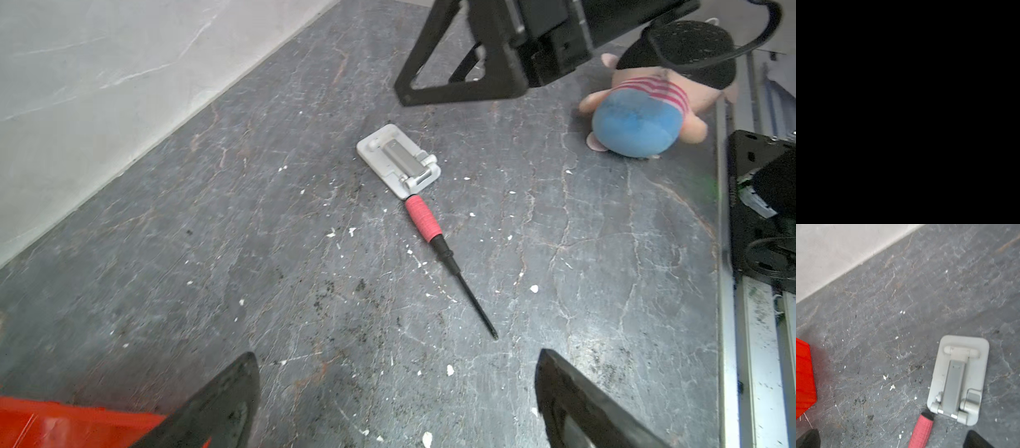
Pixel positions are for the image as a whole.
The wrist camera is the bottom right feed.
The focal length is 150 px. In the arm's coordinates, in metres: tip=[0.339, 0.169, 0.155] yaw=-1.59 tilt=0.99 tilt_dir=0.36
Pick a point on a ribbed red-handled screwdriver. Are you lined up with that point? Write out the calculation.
Ribbed red-handled screwdriver: at (919, 437)
Going straight down, the gripper lands at: (941, 427)
Gap right in the image ≈ -0.027 m
Gap up in the image ≈ -0.011 m
Image right, in the arm's axes = (cos(yaw), sin(yaw)) = (cos(-1.59), sin(-1.59)) = (-0.019, -1.000)
Image up, in the arm's axes = (-sin(yaw), cos(yaw)) = (1.000, -0.019)
Move = gap right × image right + gap up × image up = -0.027 × (-0.019, -1.000) + (-0.011) × (1.000, -0.019) = (-0.010, 0.027) m
Target = tip + move = (0.339, 0.169) + (-0.010, 0.027) = (0.329, 0.196) m
Distance to move = √((-0.010)² + 0.027²) = 0.029 m
Lined up (within 0.02 m)? 0.029 ≥ 0.02, so no
